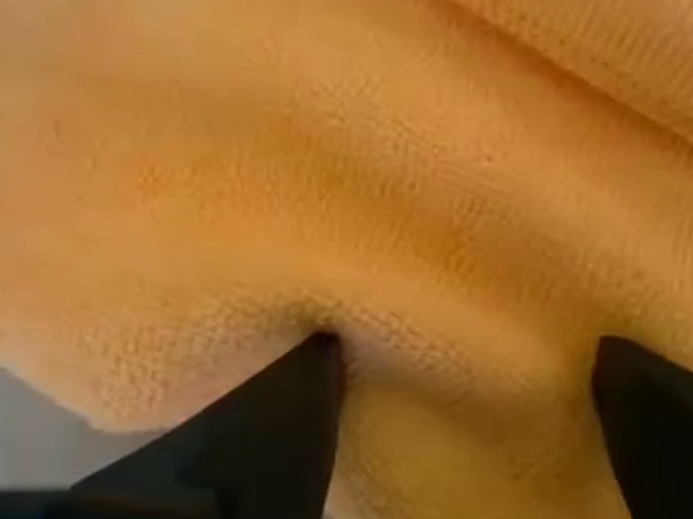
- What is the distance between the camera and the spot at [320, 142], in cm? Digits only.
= 12.7
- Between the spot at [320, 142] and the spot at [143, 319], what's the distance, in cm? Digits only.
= 4.8
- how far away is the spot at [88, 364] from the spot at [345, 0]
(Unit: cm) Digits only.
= 8.9
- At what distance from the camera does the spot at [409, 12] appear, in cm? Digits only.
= 12.9
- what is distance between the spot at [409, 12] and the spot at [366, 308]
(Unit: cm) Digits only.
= 6.2
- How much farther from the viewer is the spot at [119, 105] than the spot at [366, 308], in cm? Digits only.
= 2.4
